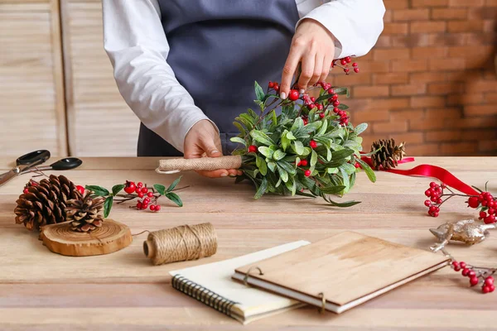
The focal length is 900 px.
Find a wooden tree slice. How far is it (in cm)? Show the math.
Pixel: (85, 240)
Edges: (42, 240), (132, 237)
Span in pixels = sqrt((132 - 42)^2 + (240 - 237)^2) = 90 px
Real span ≈ 11.3 cm
Distance from the camera = focal length * real span / span in pixels = 900 * 11.3 / 90 = 113.0 cm
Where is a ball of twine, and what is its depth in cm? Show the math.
Pixel: (180, 243)
Edges: (143, 250), (216, 237)
Span in pixels = sqrt((216 - 143)^2 + (250 - 237)^2) = 74 px
Real span ≈ 9.0 cm
Distance from the camera = focal length * real span / span in pixels = 900 * 9.0 / 74 = 109.5 cm
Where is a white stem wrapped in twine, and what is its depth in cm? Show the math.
Pixel: (199, 164)
Edges: (156, 169), (241, 161)
Span in pixels = sqrt((241 - 156)^2 + (169 - 161)^2) = 85 px
Real span ≈ 12.9 cm
Distance from the camera = focal length * real span / span in pixels = 900 * 12.9 / 85 = 136.6 cm
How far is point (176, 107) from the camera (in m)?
1.49
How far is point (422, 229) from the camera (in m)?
1.21
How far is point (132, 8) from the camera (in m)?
1.64
